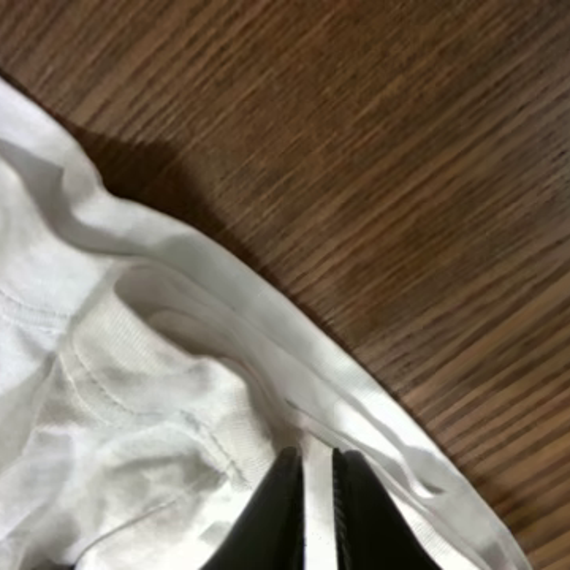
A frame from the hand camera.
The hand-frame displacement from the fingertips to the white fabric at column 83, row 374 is 2.1 in to the left, 0.3 in up and 0.8 in forward.
